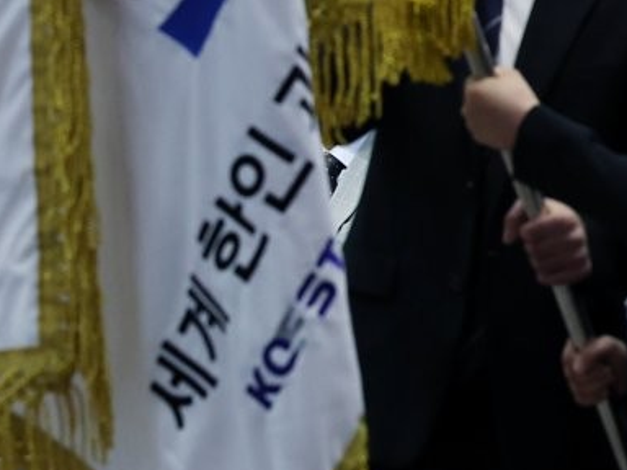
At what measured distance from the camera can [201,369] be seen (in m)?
4.76

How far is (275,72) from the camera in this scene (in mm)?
4764

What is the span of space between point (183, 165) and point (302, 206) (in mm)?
131

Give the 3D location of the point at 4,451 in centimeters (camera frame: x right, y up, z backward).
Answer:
(-31, -22, -461)

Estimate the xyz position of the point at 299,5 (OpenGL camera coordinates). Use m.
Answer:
(-0.01, 0.24, -4.81)

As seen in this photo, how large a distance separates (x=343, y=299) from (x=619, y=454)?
0.41 m

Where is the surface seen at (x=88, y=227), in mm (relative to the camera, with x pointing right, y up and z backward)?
(-225, 7, -4611)

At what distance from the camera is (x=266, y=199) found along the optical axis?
476 cm

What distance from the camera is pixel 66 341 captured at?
4534mm

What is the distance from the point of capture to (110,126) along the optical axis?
4852 mm

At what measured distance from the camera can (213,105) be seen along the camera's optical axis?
476 centimetres

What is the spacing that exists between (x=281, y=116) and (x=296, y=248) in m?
0.14

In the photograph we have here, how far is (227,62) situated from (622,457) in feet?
2.18

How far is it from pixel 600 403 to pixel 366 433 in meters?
0.26

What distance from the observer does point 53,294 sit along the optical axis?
14.9 feet

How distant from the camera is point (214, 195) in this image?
4.75 metres

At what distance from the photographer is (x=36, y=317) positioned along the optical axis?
453 centimetres
